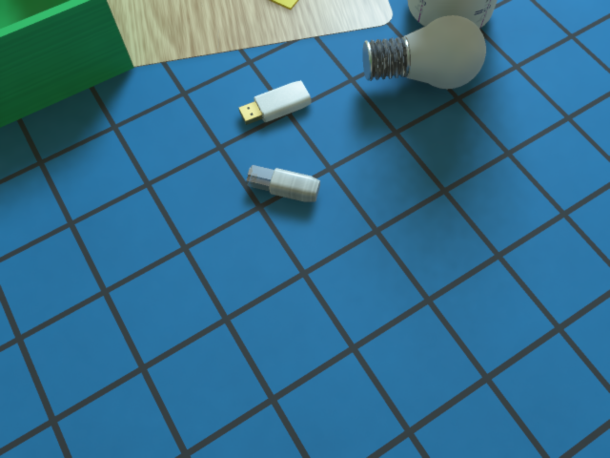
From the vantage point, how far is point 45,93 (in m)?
0.372

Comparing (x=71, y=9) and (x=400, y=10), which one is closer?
(x=71, y=9)

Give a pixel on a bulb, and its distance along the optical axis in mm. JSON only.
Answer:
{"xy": [429, 53], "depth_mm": 353}

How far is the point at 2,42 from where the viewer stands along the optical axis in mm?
327

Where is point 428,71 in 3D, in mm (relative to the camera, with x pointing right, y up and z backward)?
(78, 99, -359)

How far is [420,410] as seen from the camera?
0.973 feet

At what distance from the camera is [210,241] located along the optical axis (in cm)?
33.9

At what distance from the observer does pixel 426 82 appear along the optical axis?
1.223 feet

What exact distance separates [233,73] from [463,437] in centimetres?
26.9

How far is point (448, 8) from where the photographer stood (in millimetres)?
379

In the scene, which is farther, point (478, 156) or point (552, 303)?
point (478, 156)

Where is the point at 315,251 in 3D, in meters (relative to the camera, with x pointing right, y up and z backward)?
(0.006, -0.013, -0.336)

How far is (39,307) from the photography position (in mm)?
322

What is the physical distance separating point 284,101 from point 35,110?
0.543ft

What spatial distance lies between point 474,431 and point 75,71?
0.322m

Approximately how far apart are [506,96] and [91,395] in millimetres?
314

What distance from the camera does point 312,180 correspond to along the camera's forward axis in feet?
1.122

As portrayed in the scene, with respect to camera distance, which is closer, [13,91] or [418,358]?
[418,358]
